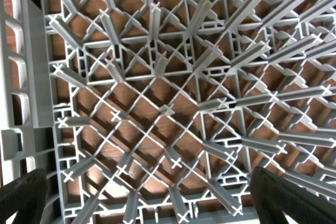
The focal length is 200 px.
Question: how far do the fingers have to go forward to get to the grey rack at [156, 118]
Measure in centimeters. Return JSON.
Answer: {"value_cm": 17.6}

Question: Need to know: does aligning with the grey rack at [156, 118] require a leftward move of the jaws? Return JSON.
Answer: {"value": false}

